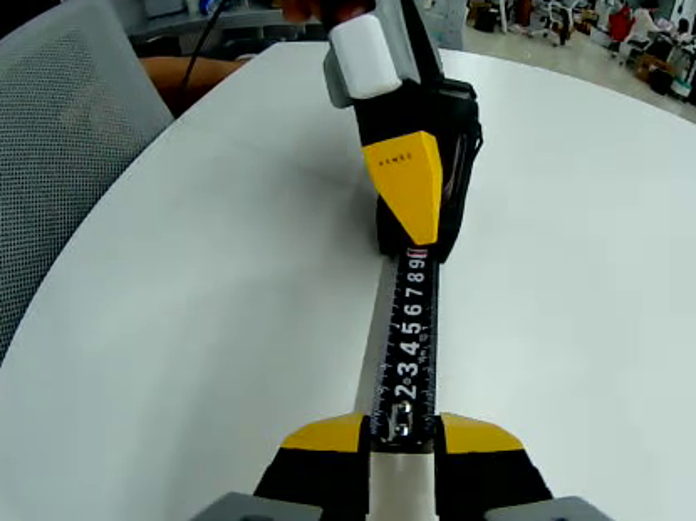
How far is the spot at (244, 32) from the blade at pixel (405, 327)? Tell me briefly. About 2117 mm, straight-line.
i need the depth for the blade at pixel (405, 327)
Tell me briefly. 147 mm from the camera.
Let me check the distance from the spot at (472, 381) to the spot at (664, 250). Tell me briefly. Around 202 mm, point to point.
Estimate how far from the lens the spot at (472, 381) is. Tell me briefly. About 151 mm from the camera.
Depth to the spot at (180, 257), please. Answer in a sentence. I'd say 209 mm.
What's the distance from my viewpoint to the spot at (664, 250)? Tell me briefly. Close to 194 mm.
